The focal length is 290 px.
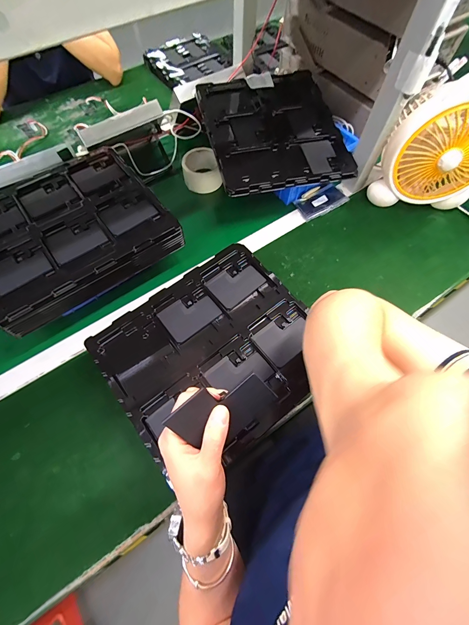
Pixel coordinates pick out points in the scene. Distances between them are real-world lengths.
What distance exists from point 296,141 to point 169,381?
0.56 metres

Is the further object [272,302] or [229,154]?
[229,154]

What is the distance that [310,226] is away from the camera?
0.65 meters

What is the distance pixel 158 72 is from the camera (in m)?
0.90

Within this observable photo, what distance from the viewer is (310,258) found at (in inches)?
24.00

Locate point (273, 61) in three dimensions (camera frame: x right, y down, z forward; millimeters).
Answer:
(125, -809, 927)

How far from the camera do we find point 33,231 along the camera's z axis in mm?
498

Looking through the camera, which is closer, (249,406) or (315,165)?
(249,406)

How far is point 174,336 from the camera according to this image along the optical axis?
46.4cm

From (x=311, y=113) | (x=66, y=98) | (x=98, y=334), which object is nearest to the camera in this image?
(x=98, y=334)

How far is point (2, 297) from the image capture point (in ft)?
1.44

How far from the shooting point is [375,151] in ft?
1.99

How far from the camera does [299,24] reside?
700 millimetres

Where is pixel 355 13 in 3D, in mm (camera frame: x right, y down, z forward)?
(252, -621, 598)

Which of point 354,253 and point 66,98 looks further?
point 66,98

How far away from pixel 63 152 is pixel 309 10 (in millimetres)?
647

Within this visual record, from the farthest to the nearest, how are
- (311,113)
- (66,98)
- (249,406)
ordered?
(66,98)
(311,113)
(249,406)

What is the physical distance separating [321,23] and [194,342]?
78.4 centimetres

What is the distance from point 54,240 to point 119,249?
0.405 feet

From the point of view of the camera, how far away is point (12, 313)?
0.42m

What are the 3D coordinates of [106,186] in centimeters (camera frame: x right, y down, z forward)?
(-24.5, -24.1, 55.1)

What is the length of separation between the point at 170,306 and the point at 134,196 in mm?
227

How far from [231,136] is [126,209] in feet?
0.94
